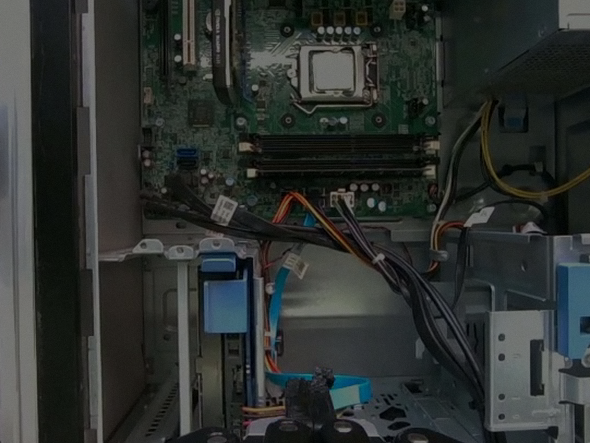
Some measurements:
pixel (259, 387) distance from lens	0.227 m.
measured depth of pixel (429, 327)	0.263 m.
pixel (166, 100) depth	0.353 m.
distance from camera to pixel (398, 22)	0.365 m.
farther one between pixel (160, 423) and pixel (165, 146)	Pixel (165, 146).
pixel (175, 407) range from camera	0.298 m.
